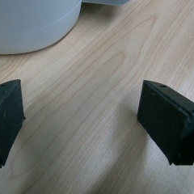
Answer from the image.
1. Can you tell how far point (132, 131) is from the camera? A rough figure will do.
Point (132, 131) sits about 106 mm away.
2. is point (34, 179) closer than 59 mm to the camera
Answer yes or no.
No.
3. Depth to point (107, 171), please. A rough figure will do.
94 mm or so.
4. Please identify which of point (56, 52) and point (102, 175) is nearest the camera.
Point (102, 175) is nearer the lens.
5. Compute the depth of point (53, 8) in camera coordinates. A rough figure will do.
It's roughly 97 mm from the lens.
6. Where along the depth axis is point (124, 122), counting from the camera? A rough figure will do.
Somewhere near 108 mm.
